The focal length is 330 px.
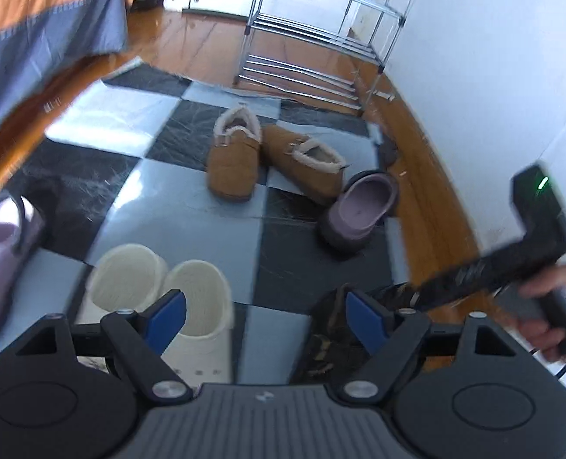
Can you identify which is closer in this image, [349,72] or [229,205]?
[229,205]

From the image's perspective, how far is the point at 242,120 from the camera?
2.205 ft

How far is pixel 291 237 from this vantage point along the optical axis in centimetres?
59.8

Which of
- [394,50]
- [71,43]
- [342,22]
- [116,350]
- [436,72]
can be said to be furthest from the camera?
[342,22]

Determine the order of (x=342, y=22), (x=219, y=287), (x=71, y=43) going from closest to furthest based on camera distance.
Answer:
1. (x=219, y=287)
2. (x=71, y=43)
3. (x=342, y=22)

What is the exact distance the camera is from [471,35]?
0.589 meters

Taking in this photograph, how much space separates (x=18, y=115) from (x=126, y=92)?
0.309 metres

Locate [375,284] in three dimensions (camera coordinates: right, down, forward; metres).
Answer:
(0.171, 0.102, 0.583)

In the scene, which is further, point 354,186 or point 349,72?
point 349,72

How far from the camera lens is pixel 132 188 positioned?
567mm

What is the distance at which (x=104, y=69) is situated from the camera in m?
0.815

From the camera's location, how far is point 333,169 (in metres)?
0.621

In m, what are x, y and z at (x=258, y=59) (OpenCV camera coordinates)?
(-0.081, -0.619, 1.075)

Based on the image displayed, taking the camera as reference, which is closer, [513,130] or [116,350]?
[116,350]

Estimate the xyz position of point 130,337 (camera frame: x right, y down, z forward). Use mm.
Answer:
(-41, 30, 79)

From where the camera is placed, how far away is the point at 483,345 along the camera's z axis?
0.080m

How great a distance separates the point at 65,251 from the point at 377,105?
104.2cm

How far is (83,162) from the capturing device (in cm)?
56.8

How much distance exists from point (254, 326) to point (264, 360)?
55 mm

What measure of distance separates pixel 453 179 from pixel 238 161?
0.480 metres

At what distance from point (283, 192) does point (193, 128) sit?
27.1 centimetres

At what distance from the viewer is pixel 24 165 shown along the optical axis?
516 mm

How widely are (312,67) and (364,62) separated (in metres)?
0.234
